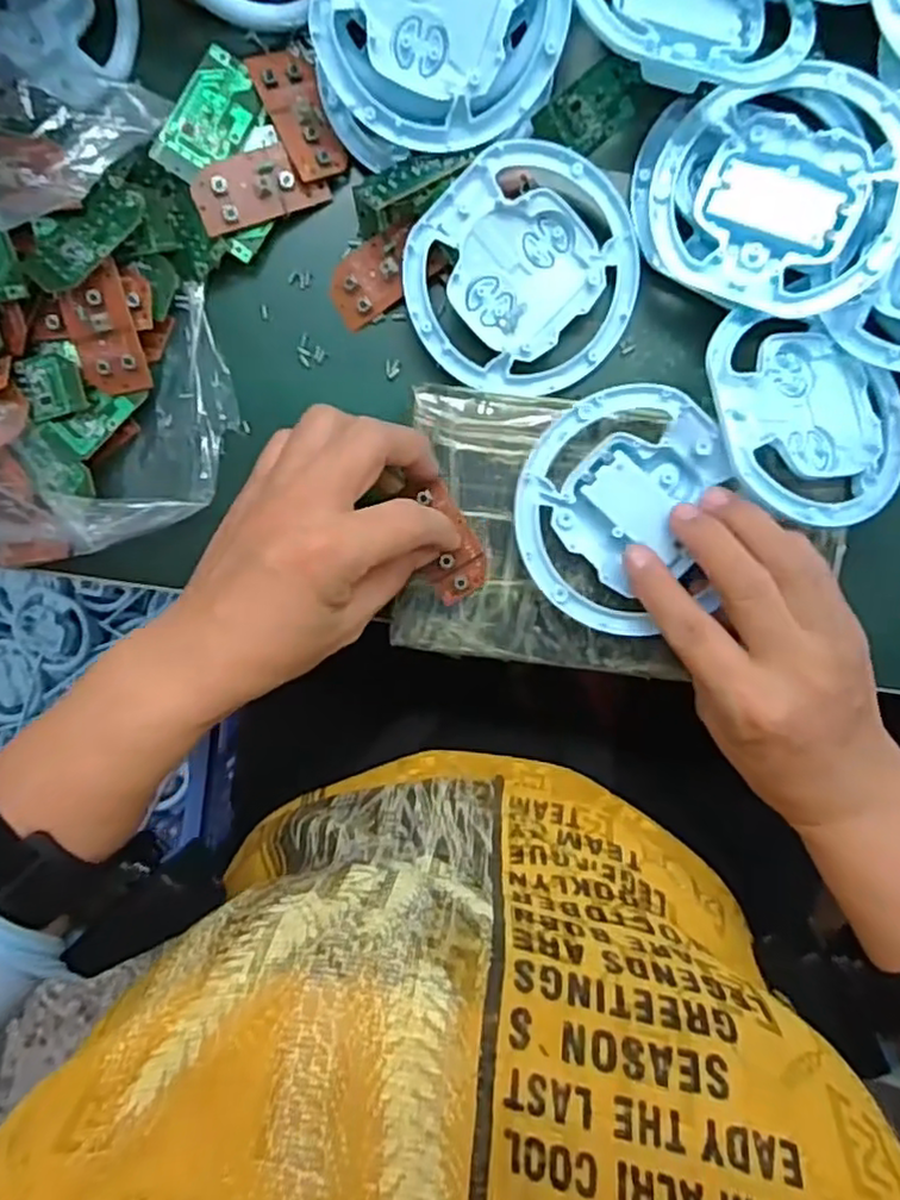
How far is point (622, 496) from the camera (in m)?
0.329
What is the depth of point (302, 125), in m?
0.347
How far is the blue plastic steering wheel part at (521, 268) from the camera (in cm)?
34.9
